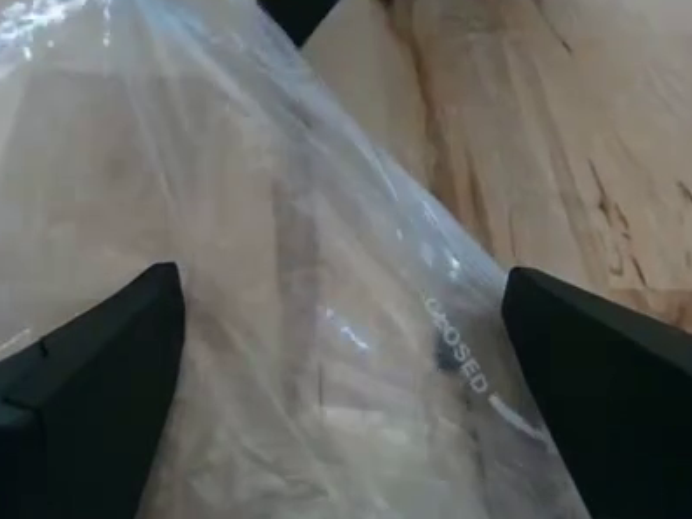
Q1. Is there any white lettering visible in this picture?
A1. Yes, there is.

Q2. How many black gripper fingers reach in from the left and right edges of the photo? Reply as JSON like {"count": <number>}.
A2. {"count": 2}

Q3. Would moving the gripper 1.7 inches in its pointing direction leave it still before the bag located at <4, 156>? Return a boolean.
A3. False

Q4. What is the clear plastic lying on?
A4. The clear plastic is lying on a wooden surface.

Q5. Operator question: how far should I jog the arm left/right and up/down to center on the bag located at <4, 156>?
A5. Left 2.9 inches and up 0.9 inches

